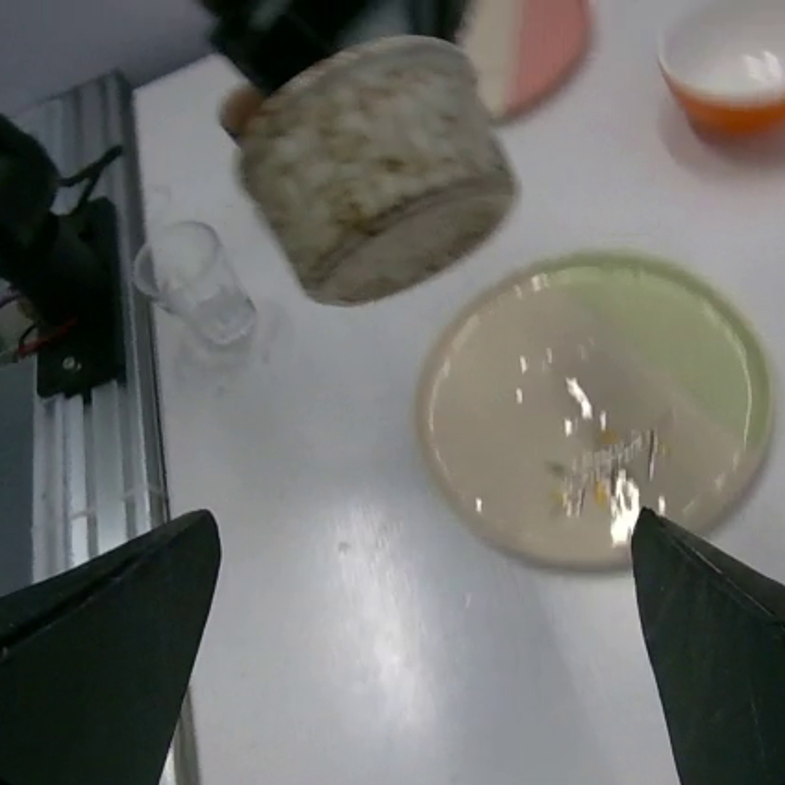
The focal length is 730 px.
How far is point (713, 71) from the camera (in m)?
0.52
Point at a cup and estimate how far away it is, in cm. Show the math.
Pixel: (184, 273)
Endpoints: (152, 234), (249, 331)
Apparent span = √((249 − 152)² + (331 − 234)²) = 137 px
True span ≈ 9.2 cm
Depth = focal length × true span ÷ apparent span = 730 × 9.2 ÷ 137 = 49.0 cm
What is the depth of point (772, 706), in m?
0.08
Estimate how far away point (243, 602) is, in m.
0.44
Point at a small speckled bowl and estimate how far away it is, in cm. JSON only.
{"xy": [373, 165], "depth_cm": 17.1}
